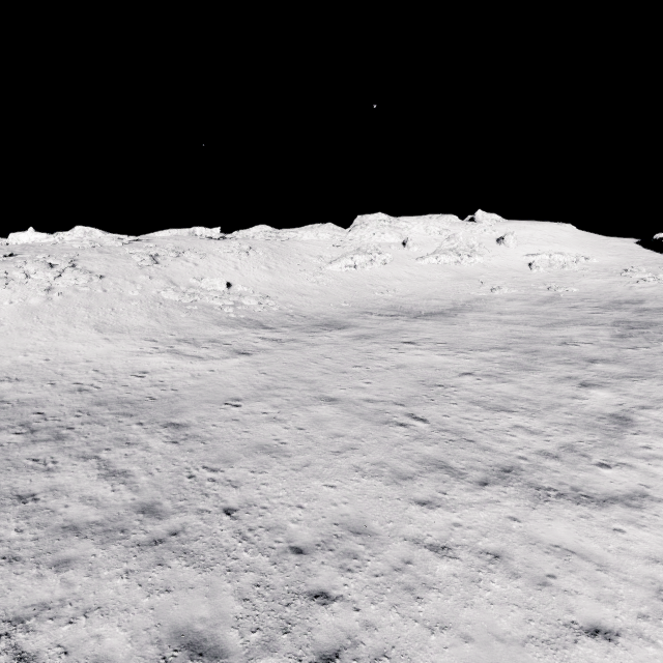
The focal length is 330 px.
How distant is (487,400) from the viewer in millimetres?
15938

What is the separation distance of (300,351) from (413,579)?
50.0 feet

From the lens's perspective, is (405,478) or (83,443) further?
(83,443)

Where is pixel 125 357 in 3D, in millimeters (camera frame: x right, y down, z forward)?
(-12435, 1597, 20047)

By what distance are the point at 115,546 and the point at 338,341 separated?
58.0ft

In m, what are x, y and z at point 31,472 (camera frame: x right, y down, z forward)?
(-9.28, 4.38, 10.26)

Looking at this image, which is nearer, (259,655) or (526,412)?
(259,655)

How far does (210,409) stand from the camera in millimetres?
14203

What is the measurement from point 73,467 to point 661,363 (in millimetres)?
29066

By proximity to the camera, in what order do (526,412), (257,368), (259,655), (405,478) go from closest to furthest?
(259,655) < (405,478) < (526,412) < (257,368)

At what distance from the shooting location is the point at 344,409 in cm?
1464

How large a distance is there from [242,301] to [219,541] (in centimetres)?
2588

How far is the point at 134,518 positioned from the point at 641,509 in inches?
579

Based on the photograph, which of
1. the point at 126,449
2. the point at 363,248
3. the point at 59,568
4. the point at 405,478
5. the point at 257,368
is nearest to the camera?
the point at 59,568

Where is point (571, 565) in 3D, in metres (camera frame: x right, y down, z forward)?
(5.96, 5.80, 8.23)

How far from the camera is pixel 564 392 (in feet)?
55.1

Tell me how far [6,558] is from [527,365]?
2291 centimetres

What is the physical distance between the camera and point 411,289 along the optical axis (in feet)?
145

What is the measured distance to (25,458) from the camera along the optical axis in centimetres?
1090

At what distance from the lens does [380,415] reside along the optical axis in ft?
46.8

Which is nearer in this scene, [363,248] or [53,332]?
[53,332]

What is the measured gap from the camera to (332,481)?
10.4 m

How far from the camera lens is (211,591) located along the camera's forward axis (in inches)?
279
